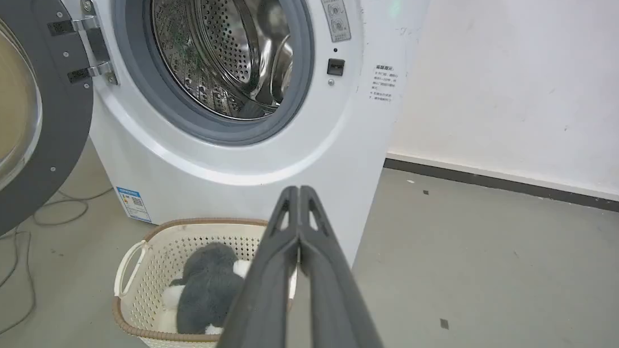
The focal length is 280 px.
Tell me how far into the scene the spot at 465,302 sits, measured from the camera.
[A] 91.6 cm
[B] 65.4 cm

B

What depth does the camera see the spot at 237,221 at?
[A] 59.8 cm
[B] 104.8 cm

A

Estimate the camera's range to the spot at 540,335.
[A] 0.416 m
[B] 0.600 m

B

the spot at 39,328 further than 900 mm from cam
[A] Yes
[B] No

B

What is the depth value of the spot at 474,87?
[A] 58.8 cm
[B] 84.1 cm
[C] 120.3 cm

B

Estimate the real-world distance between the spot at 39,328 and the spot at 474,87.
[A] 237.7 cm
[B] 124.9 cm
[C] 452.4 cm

B

